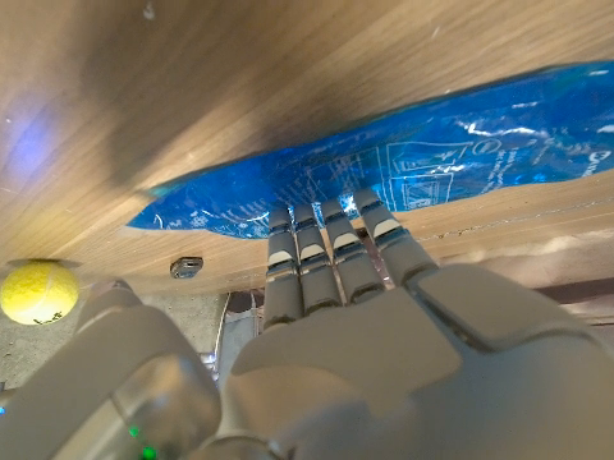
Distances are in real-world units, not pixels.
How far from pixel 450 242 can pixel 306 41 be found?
1.450 ft

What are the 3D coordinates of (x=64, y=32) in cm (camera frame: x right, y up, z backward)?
(-6.6, 5.0, -7.6)

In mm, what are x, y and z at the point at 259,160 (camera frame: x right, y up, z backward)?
(-24, 31, -139)

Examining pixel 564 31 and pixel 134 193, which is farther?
pixel 134 193

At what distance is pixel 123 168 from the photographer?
144mm

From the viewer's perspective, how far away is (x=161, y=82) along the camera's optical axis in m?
0.095

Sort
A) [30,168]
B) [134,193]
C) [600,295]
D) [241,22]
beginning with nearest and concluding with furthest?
1. [241,22]
2. [30,168]
3. [134,193]
4. [600,295]

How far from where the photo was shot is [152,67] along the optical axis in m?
0.089

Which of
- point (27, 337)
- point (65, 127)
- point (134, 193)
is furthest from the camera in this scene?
point (27, 337)

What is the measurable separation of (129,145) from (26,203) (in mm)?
107

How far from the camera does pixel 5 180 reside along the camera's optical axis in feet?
0.471

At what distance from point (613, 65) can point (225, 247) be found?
0.318 m

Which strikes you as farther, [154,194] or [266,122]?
[154,194]

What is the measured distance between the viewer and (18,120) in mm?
104

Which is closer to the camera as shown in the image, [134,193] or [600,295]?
[134,193]

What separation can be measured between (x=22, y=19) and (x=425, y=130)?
0.133m

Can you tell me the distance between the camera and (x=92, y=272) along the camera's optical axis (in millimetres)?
418

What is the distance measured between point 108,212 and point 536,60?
0.809 feet

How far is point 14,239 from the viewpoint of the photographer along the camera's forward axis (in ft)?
0.761

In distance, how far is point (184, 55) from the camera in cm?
8.7

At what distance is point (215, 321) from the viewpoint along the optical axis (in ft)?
3.588

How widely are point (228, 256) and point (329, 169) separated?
0.291 m

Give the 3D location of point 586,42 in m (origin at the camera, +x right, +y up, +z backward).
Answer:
(0.094, 0.058, -0.101)
